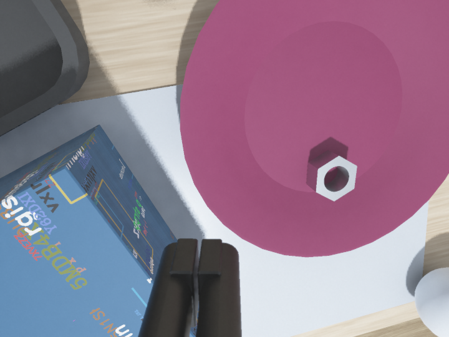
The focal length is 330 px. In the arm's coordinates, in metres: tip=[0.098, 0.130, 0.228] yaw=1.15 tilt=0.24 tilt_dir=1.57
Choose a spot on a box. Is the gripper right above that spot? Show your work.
Box: pixel (77, 244)
Where the gripper would land: (173, 142)
Error right in the image ≈ -0.049 m
Error up in the image ≈ -0.022 m
Image right, in the arm's axes = (cos(yaw), sin(yaw)) = (cos(1.15), sin(1.15)) = (0.408, 0.913)
Image up, in the arm's axes = (-sin(yaw), cos(yaw)) = (-0.913, 0.408)
Move = error right × image right + error up × image up = -0.049 × (0.408, 0.913) + (-0.022) × (-0.913, 0.408) = (0.000, -0.054) m
New position = tip + move = (0.098, 0.130) + (0.000, -0.054) = (0.098, 0.076) m
Length of the move = √(0.000² + (-0.054)²) = 0.054 m
Lined up (within 0.02 m)? 0.054 ≥ 0.02, so no
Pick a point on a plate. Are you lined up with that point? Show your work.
Plate: pixel (311, 104)
Where the gripper would land: (173, 142)
Error right in the image ≈ 0.103 m
Error up in the image ≈ 0.024 m
Image right, in the arm's axes = (cos(yaw), sin(yaw)) = (cos(1.15), sin(1.15)) = (0.408, 0.913)
Image up, in the arm's axes = (-sin(yaw), cos(yaw)) = (-0.913, 0.408)
Move = error right × image right + error up × image up = 0.103 × (0.408, 0.913) + 0.024 × (-0.913, 0.408) = (0.020, 0.104) m
New position = tip + move = (0.098, 0.130) + (0.020, 0.104) = (0.118, 0.234) m
Length of the move = √(0.020² + 0.104²) = 0.106 m
Lined up (within 0.02 m)? 0.106 ≥ 0.02, so no
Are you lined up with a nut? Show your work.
Nut: pixel (340, 180)
Where the gripper would land: (173, 142)
Error right in the image ≈ 0.130 m
Error up in the image ≈ -0.035 m
Image right, in the arm's axes = (cos(yaw), sin(yaw)) = (cos(1.15), sin(1.15)) = (0.408, 0.913)
Image up, in the arm's axes = (-sin(yaw), cos(yaw)) = (-0.913, 0.408)
Move = error right × image right + error up × image up = 0.130 × (0.408, 0.913) + (-0.035) × (-0.913, 0.408) = (0.085, 0.104) m
New position = tip + move = (0.098, 0.130) + (0.085, 0.104) = (0.183, 0.234) m
Length of the move = √(0.085² + 0.104²) = 0.134 m
Lined up (within 0.02 m)? 0.134 ≥ 0.02, so no
